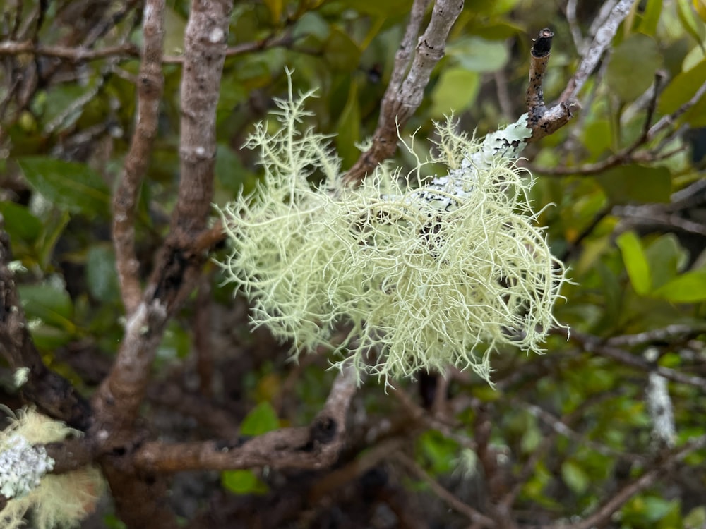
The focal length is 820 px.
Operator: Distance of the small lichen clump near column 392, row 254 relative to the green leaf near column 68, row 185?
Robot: approx 5.4 inches
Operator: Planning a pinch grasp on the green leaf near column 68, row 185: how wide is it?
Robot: Looks like 0.7 inches.
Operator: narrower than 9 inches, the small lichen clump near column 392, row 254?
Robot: Yes.
